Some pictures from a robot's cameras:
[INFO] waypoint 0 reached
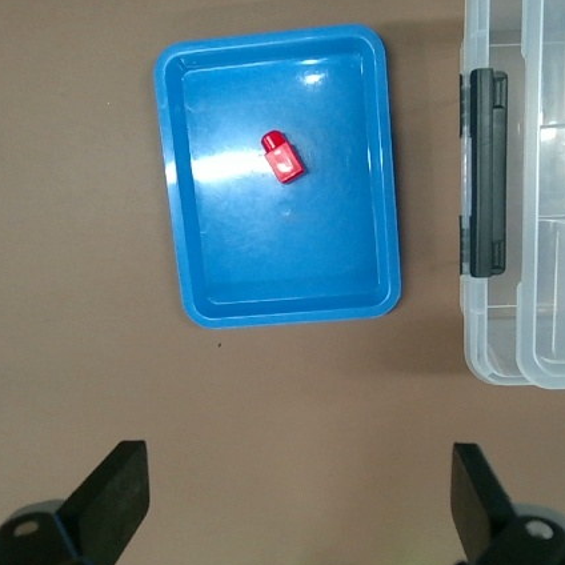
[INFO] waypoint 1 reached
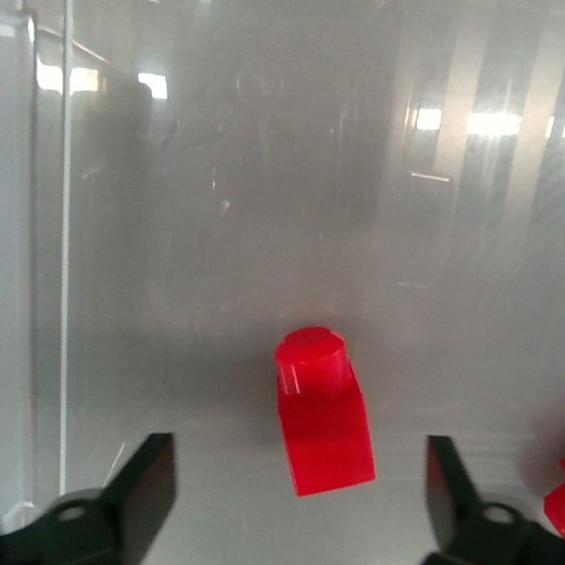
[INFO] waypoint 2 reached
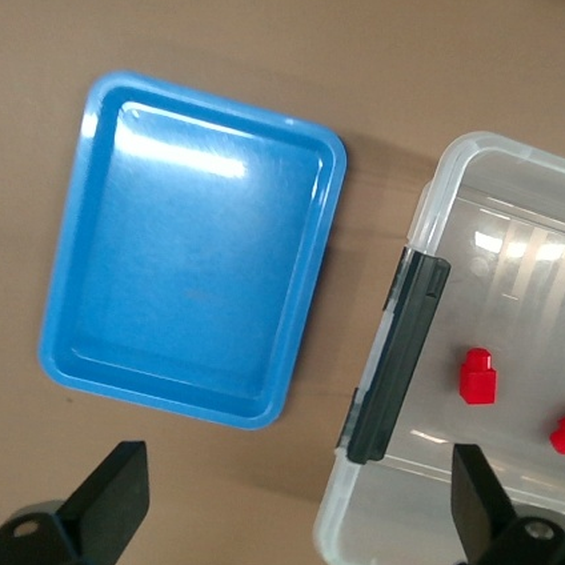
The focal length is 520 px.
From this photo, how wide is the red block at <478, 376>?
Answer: Approx. 4.1 centimeters
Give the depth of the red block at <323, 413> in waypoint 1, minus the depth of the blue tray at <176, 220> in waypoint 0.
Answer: -43.2 centimeters
